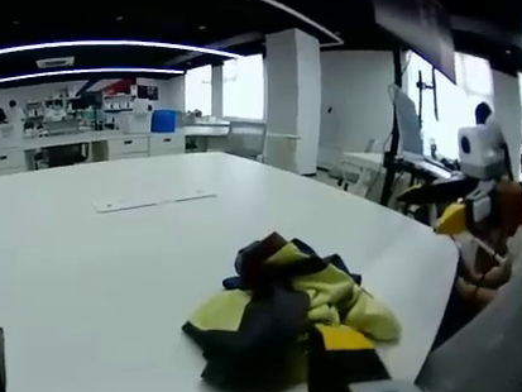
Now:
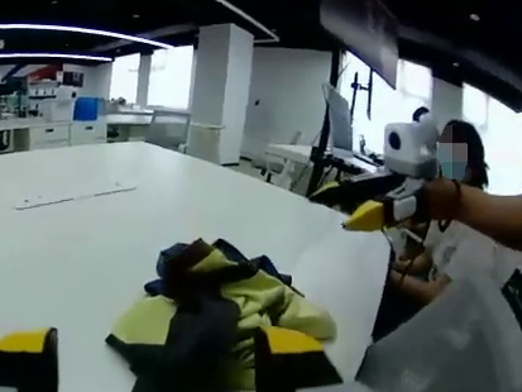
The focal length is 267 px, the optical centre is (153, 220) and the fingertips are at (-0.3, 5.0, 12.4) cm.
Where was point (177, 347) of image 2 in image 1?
[248, 334]
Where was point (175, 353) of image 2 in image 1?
[244, 340]
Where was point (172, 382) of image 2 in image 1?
[239, 368]
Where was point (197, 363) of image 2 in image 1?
[266, 349]
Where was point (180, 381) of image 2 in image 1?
[248, 367]
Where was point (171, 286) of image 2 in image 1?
[247, 277]
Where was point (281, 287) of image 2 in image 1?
[349, 283]
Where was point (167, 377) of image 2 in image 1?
[235, 363]
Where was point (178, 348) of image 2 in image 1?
[248, 335]
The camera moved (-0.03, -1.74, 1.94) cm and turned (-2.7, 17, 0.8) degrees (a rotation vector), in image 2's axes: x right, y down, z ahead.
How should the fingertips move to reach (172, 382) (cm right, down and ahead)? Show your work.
In image 1: (239, 368)
Lens distortion: large, but it mostly cancels out here
With the camera's turn undone = (239, 368) rotated by (2.7, -17, -0.8) degrees = (158, 345)
Parallax in y = 345 − 382 = -37 px
Pixels from centre = 345 − 220 = 125 px
Depth = (focal length × move down − pixels from centre × move ahead) / parallax = (267 × (-1.74) − 125 × 1.94) / (-37) = (-464.58 − 242.5) / (-37) = -707.08 / (-37) = 19.1 cm
Right of the camera ≈ 1.6 cm
Down from the camera ≈ 13.4 cm
From the fingertips = (right, down, depth) − fingertips = (1.6, 13.4, 19.1) − (-0.3, 5.0, 12.4) = (1.9, 8.4, 6.7) cm
Between the fingers? no
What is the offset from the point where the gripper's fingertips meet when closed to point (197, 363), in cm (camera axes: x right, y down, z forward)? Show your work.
In image 1: (266, 349)
Lens distortion: large, but it mostly cancels out here
With the camera's turn undone = (266, 349) rotated by (2.7, -17, -0.8) degrees = (181, 324)
Parallax in y = 324 − 363 = -39 px
Pixels from centre = 324 − 220 = 104 px
Depth = (focal length × move down − pixels from centre × move ahead) / parallax = (267 × (-1.74) − 104 × 1.94) / (-39) = (-464.58 − 201.76) / (-39) = -666.34 / (-39) = 17.1 cm
Right of the camera ≈ 3.2 cm
Down from the camera ≈ 10.3 cm
From the fingertips = (right, down, depth) − fingertips = (3.2, 10.3, 17.1) − (-0.3, 5.0, 12.4) = (3.5, 5.3, 4.7) cm
Between the fingers? no
